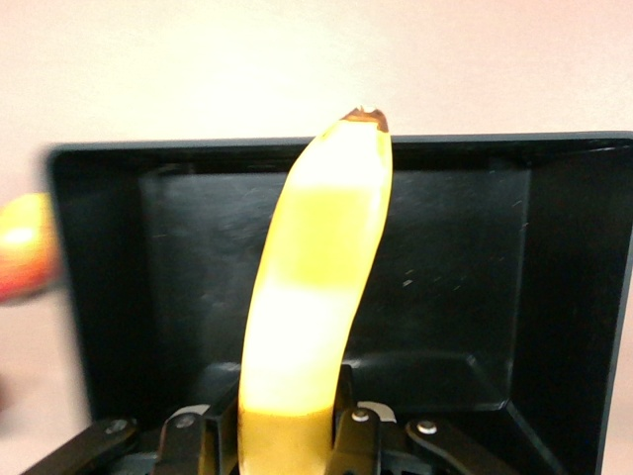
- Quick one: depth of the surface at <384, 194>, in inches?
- Approximately 4.2 inches
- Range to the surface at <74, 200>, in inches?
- Approximately 8.8 inches
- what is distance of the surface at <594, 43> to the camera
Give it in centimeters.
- Approximately 27.7 centimeters
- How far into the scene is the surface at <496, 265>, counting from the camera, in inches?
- Approximately 12.1 inches
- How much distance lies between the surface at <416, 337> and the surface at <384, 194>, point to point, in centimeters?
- Approximately 24.4 centimeters
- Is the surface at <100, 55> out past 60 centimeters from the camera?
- No
